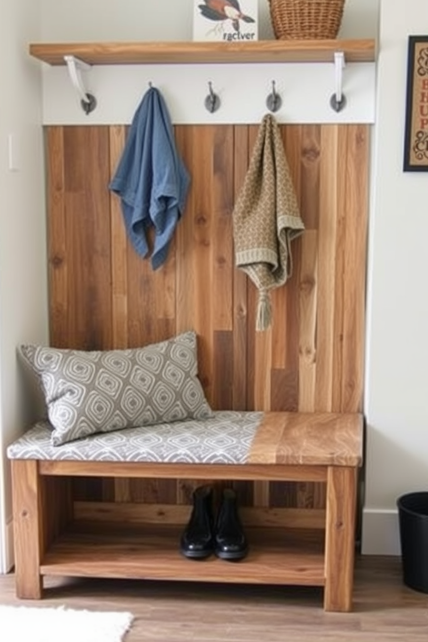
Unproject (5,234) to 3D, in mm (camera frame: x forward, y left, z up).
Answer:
(2702, 696, 291)

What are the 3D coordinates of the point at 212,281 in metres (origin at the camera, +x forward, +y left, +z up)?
(3.00, 0.01, 0.14)

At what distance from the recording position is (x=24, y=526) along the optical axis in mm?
2604

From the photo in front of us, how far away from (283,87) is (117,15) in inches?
26.3

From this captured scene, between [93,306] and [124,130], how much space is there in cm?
67

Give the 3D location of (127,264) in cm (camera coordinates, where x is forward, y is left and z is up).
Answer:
(304, 32, 21)

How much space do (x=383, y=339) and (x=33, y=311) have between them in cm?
126

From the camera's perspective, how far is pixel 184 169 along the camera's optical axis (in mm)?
2901

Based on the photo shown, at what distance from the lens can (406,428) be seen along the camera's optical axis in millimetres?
2858

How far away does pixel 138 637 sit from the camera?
2.41 m

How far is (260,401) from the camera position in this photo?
120 inches

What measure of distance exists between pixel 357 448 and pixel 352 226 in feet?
2.71

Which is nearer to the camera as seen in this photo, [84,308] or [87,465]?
[87,465]

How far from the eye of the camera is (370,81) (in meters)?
2.82

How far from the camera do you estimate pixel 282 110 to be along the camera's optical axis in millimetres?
2874

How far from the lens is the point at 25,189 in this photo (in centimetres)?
288

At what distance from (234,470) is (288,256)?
2.53ft

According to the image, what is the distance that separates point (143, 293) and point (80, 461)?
74cm

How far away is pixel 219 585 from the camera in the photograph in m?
2.74
